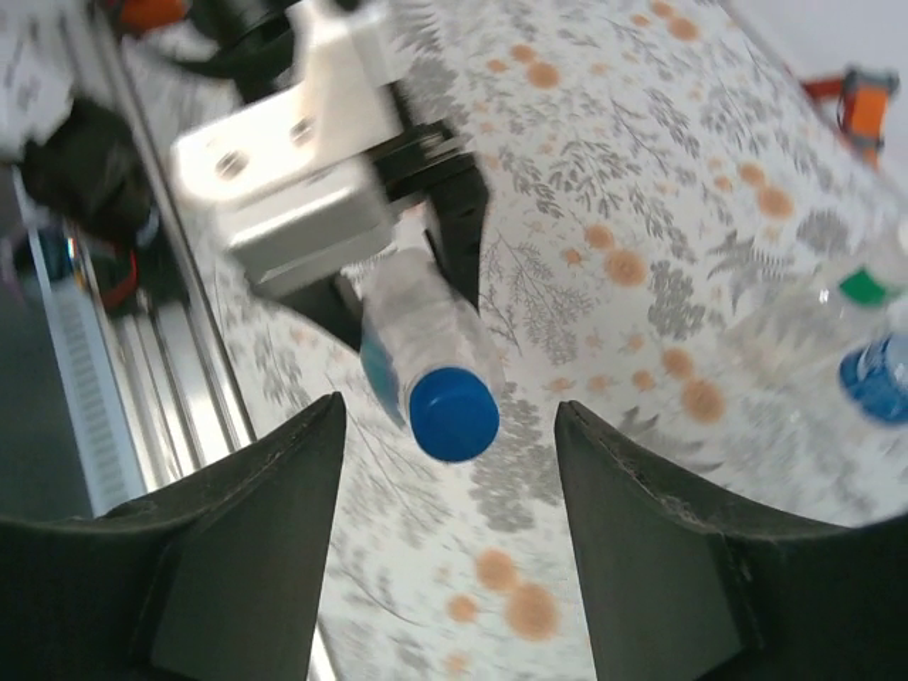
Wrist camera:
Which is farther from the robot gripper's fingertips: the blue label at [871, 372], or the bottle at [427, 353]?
the blue label
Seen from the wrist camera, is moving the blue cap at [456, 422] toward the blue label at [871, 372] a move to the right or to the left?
right
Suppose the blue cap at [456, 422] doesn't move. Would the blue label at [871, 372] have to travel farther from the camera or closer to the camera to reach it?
closer
